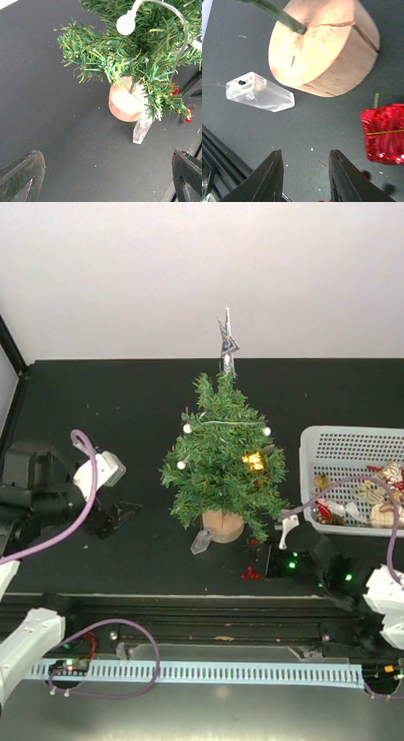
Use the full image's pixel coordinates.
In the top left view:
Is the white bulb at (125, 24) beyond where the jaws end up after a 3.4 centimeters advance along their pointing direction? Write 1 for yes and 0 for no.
1
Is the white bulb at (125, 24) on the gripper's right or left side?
From what I can see, right.
